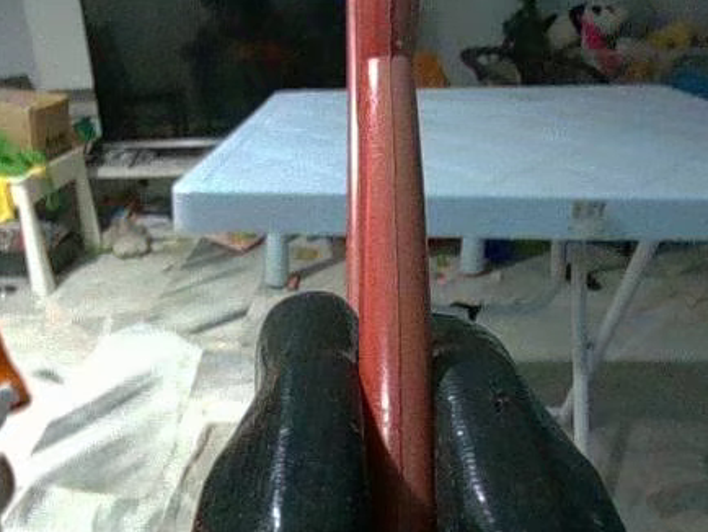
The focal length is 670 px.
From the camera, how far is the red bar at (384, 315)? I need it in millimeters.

77

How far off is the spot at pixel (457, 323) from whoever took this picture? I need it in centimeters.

8.6

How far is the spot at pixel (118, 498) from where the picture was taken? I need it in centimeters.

125.9

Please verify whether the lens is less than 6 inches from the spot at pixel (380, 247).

yep

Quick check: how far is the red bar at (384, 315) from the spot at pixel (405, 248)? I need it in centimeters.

1.0

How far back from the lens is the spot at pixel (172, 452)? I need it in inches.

54.5

